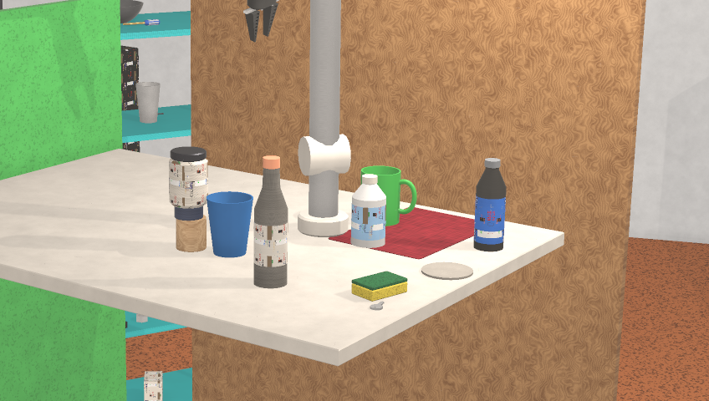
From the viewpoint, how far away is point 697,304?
18.306ft

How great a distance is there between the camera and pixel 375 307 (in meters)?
2.575

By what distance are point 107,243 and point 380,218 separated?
0.527 meters

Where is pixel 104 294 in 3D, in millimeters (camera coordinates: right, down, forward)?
(-436, 164, 2638)

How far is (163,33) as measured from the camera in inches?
162.52

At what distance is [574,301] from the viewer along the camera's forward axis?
342.2 cm

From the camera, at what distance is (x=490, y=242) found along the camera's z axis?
291.0cm

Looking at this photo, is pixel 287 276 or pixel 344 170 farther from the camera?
pixel 344 170

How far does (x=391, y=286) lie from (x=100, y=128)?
122.3 centimetres

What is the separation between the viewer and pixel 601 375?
3424mm

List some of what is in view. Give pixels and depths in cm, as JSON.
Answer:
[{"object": "bottle", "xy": [490, 208], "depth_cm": 289.2}, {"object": "coaster", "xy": [446, 271], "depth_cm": 277.7}]

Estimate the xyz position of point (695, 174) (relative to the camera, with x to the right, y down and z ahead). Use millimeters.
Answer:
(1420, -110, 6288)

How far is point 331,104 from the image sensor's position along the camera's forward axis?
2.932 m

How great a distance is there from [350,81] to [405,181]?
0.632 m

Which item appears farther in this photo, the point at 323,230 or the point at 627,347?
the point at 627,347

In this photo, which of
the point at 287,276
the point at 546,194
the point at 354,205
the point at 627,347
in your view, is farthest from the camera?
the point at 627,347

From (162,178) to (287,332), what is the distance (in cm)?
103.9

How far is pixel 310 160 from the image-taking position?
293.3 cm
